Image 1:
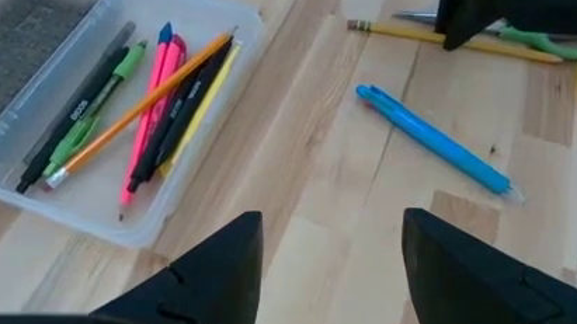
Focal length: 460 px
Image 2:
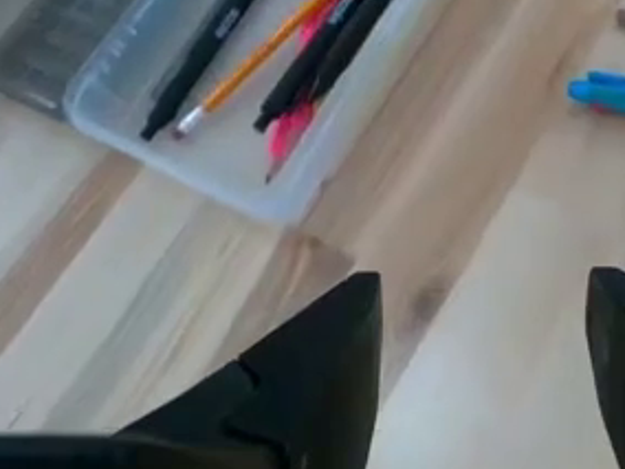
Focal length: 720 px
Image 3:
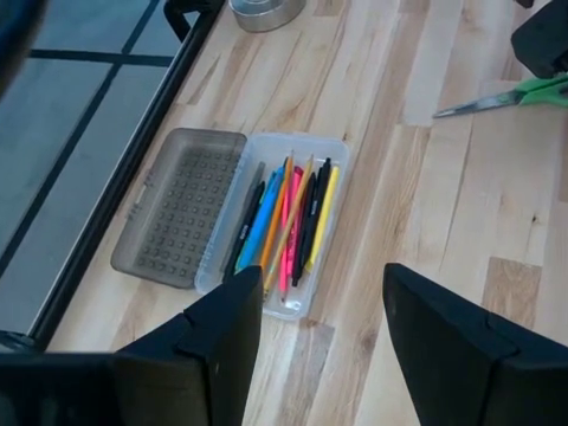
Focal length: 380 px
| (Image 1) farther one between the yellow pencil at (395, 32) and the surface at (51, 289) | The yellow pencil at (395, 32) |
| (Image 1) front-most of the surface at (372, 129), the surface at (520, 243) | The surface at (520, 243) |
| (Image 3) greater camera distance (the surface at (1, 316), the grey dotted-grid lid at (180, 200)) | The surface at (1, 316) |
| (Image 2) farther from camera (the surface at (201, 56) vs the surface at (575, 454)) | The surface at (201, 56) |
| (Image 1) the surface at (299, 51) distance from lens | 0.397 meters |
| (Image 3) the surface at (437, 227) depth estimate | 0.414 meters |
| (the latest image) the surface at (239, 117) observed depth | 0.568 meters |
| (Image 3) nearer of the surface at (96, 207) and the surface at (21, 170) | The surface at (96, 207) |
